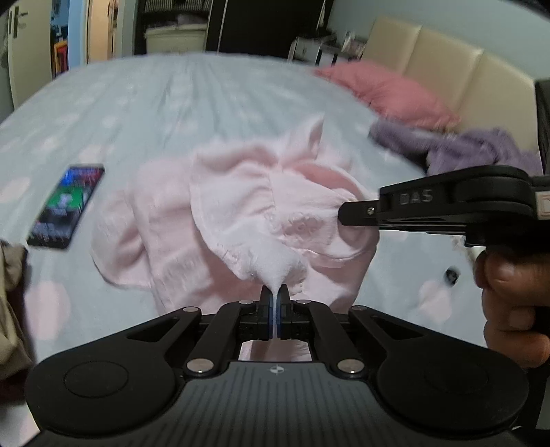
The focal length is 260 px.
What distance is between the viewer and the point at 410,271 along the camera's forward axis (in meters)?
0.344

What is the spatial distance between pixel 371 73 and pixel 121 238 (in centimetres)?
130.8

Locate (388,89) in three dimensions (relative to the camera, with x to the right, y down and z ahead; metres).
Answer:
(0.492, -0.613, 0.924)

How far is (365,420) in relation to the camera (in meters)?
0.041

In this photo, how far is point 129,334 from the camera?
0.068 meters

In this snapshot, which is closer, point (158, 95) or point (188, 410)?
point (188, 410)

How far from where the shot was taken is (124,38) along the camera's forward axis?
1.458m

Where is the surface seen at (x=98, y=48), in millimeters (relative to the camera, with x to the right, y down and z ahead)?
(-2530, -2573, 2258)

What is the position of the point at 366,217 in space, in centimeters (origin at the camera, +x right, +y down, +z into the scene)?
(5.6, -0.8, 15.3)

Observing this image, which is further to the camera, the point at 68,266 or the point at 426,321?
the point at 426,321

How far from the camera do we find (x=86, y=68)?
91.5 centimetres

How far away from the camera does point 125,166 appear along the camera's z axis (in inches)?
14.67

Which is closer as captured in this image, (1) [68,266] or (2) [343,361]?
(2) [343,361]

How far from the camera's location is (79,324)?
192 millimetres

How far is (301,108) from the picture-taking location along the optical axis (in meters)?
0.725

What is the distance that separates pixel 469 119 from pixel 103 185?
4.510 ft

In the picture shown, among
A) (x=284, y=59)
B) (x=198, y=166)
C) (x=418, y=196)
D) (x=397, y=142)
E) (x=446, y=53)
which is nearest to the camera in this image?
(x=418, y=196)

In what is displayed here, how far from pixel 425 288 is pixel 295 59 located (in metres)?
2.197

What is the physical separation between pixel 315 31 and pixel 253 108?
1.990 metres

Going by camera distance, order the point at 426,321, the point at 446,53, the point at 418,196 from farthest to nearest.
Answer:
the point at 446,53 → the point at 426,321 → the point at 418,196

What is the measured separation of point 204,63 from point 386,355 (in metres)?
1.320

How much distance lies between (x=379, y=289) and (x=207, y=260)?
0.225m

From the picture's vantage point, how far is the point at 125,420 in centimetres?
3.6
